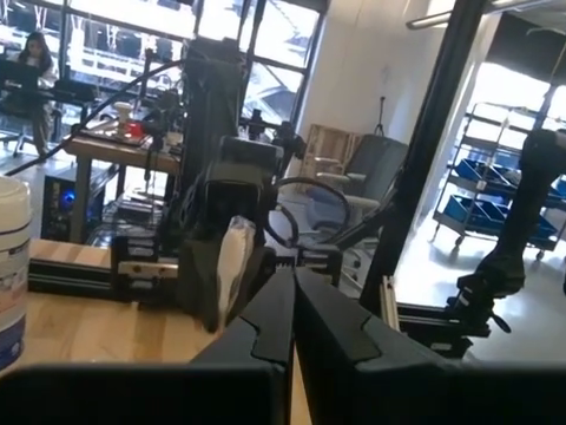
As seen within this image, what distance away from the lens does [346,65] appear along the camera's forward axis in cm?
454.4

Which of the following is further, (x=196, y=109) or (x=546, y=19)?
(x=546, y=19)

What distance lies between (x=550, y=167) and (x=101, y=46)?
416.0cm

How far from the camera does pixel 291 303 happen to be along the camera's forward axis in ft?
0.267

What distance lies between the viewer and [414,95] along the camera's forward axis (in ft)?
15.055

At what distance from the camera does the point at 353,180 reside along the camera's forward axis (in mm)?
2887

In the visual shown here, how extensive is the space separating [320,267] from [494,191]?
493.8 cm

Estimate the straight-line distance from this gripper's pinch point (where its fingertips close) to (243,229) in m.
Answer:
0.196

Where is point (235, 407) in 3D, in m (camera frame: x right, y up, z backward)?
(-0.005, -0.018, -0.035)

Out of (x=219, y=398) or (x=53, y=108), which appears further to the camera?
(x=53, y=108)

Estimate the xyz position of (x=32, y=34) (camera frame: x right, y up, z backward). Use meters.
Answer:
(-2.478, 1.757, -3.617)

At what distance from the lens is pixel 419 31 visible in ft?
14.610

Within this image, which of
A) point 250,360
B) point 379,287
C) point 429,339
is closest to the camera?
point 250,360

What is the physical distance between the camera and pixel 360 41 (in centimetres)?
448.7

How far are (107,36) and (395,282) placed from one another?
13.483 ft

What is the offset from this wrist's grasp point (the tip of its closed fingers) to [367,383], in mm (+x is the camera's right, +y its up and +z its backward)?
(8, -4, 56)

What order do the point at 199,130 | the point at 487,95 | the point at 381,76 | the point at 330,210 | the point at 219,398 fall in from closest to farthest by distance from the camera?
the point at 219,398
the point at 199,130
the point at 330,210
the point at 381,76
the point at 487,95

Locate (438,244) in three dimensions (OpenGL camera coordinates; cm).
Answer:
(176.0, -37.1, -445.0)

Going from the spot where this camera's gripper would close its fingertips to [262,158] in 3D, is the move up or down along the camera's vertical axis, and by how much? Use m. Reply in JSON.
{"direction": "up", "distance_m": 0.072}

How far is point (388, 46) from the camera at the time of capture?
449.8 cm

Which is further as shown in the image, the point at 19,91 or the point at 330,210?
the point at 19,91

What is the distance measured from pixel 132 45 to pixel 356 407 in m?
4.431

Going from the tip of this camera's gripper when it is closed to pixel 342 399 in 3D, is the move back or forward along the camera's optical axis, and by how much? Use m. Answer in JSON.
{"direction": "back", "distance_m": 0.046}

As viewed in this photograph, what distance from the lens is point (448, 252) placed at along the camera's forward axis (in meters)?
4.287

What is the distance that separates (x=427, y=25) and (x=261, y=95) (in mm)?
2028

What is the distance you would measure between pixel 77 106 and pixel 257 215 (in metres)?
3.908

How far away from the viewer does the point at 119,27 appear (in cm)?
377.5
